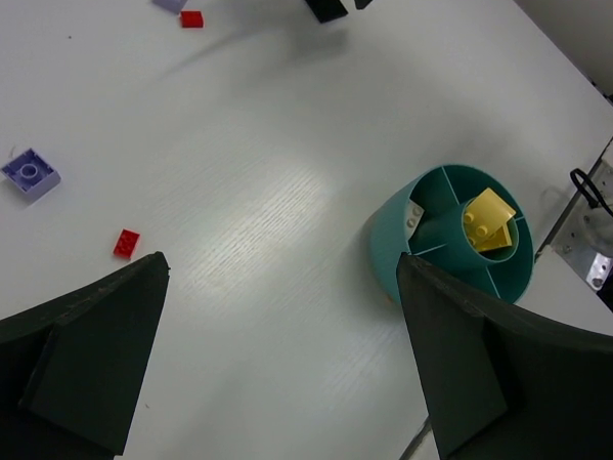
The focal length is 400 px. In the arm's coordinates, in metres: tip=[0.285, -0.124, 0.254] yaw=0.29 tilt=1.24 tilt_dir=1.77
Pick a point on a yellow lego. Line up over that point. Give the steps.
Yellow lego: pixel (489, 213)
Where the gripper would land: (221, 326)
Gap right in the image ≈ 0.213 m
Gap up in the image ≈ 0.086 m
Image right, in the arm's axes = (cos(yaw), sin(yaw)) = (cos(0.29), sin(0.29)) = (0.958, 0.286)
Image up, in the arm's axes = (-sin(yaw), cos(yaw)) = (-0.286, 0.958)
Move = gap right · image right + gap up · image up = 0.213 · (0.958, 0.286) + 0.086 · (-0.286, 0.958) = (0.179, 0.143) m
New position = tip + move = (0.285, -0.124) + (0.179, 0.143) = (0.464, 0.019) m
Length of the move = √(0.179² + 0.143²) = 0.229 m
Lined up already (within 0.02 m)? 0.229 ≥ 0.02, so no
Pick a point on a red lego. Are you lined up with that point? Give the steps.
Red lego: pixel (127, 240)
Where the gripper would land: (221, 326)
Gap right in the image ≈ -0.091 m
Gap up in the image ≈ 0.073 m
Image right, in the arm's axes = (cos(yaw), sin(yaw)) = (cos(0.29), sin(0.29)) = (0.958, 0.286)
Image up, in the arm's axes = (-sin(yaw), cos(yaw)) = (-0.286, 0.958)
Move = gap right · image right + gap up · image up = -0.091 · (0.958, 0.286) + 0.073 · (-0.286, 0.958) = (-0.108, 0.044) m
New position = tip + move = (0.285, -0.124) + (-0.108, 0.044) = (0.177, -0.080) m
Length of the move = √((-0.108)² + 0.044²) = 0.117 m
Lined up (within 0.02 m)? 0.117 ≥ 0.02, so no
